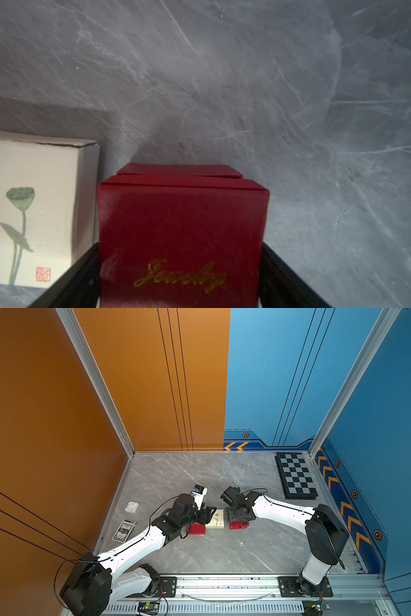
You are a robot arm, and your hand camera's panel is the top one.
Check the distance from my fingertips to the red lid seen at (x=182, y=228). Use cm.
~2 cm
